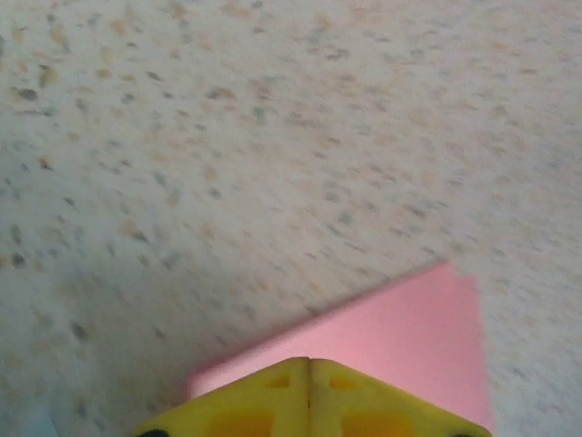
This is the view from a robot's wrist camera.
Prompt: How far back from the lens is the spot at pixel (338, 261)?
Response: Depth: 4.8 in.

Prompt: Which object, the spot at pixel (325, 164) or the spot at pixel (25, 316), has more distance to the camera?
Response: The spot at pixel (325, 164) is deeper.

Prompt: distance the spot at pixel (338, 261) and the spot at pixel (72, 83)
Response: My estimate is 2.9 in.

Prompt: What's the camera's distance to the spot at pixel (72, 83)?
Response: The depth is 3.5 in.

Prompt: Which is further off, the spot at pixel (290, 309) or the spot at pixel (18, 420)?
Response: the spot at pixel (290, 309)

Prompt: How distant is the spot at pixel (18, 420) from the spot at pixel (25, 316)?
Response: I'd say 0.7 in.

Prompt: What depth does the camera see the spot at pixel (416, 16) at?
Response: The spot at pixel (416, 16) sits about 5.6 in away.

